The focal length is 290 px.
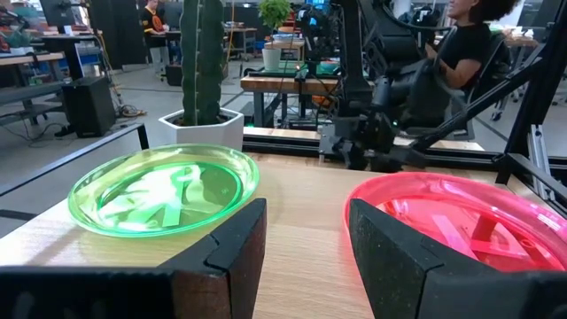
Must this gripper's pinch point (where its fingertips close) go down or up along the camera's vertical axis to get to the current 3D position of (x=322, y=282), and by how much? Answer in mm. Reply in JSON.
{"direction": "down", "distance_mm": 57}

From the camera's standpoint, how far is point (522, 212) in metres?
0.21

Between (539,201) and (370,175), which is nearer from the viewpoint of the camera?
(370,175)

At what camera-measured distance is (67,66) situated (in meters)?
3.58

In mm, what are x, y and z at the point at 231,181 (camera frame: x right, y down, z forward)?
(-54, 20, 290)

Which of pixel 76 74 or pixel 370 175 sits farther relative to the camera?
pixel 76 74

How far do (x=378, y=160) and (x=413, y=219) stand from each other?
248mm

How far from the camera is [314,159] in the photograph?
69.8cm

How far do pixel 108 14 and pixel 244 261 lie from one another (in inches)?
240.42

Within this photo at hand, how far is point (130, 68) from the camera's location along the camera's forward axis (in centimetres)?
523.3

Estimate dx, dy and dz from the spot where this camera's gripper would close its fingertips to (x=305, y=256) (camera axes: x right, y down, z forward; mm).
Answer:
(4, 47, 92)

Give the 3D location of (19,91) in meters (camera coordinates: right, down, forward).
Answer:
(-2.922, -0.769, 3.115)

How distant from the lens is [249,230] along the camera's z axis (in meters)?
0.08

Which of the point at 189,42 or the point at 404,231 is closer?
the point at 404,231

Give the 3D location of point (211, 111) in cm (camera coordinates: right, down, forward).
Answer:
(-12.9, -8.8, 49.8)

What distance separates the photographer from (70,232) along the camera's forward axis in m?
0.22

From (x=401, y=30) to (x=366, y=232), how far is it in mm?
517

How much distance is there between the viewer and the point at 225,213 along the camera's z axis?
0.22m

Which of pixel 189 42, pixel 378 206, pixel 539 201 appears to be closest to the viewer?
pixel 378 206

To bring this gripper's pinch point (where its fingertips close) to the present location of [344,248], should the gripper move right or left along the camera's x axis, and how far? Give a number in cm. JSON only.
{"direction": "right", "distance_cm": 3.2}

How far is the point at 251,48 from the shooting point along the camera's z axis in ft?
18.83

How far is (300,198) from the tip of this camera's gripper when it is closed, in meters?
0.16

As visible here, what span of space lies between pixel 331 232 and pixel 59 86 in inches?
162.05

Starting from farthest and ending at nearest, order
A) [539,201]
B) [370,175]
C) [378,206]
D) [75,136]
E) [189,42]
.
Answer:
[75,136] → [539,201] → [189,42] → [370,175] → [378,206]

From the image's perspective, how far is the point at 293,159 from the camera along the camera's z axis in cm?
69.7

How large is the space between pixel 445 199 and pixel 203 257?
0.822 feet
